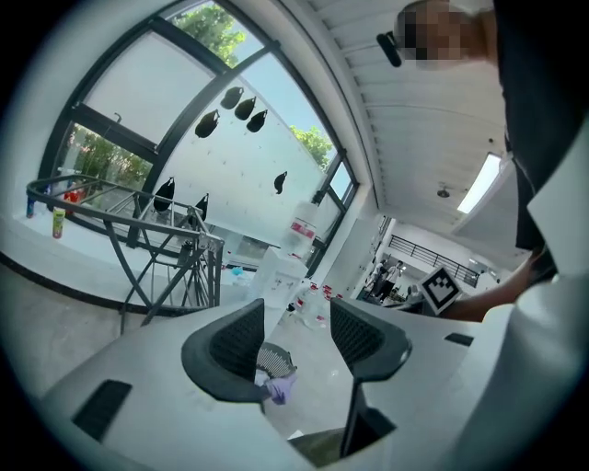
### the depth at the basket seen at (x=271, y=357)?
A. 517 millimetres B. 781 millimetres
B.

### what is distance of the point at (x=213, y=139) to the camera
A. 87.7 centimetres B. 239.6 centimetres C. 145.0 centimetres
A.

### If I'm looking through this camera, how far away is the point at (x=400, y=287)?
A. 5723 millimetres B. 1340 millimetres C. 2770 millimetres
A.

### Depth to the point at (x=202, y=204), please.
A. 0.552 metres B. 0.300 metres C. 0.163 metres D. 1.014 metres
D.

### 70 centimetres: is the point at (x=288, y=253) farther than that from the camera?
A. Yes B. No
A.

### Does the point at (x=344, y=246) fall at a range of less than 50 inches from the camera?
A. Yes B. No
B.

